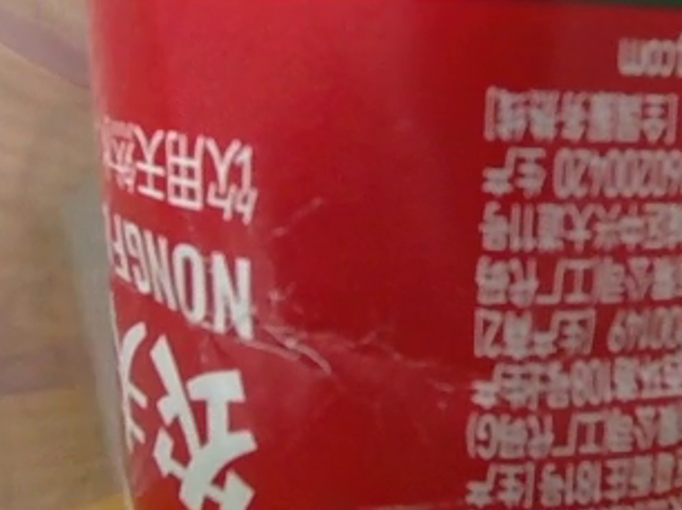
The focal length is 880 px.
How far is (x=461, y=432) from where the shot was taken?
4.8 cm

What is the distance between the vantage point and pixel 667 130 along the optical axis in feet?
0.151

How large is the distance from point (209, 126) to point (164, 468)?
0.074ft

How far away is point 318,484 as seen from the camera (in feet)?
0.165

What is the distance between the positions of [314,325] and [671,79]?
0.024m

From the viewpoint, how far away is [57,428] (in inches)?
7.77

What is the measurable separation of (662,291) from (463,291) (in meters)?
0.012

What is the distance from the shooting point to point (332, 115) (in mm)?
46

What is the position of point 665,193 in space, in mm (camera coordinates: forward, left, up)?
(47, -18, 3)

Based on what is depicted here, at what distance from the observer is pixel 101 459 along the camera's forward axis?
0.692 feet

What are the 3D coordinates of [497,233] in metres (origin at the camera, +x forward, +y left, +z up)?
(0.046, -0.008, 0.001)

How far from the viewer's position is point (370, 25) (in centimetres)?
4.5

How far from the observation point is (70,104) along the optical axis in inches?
7.43

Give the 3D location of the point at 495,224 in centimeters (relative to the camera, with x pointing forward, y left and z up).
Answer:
(4.6, -0.8, 0.2)

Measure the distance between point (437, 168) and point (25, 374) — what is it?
16.1 centimetres

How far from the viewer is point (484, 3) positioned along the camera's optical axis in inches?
1.72

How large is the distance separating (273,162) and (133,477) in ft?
0.091

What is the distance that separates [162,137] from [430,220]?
0.017 meters
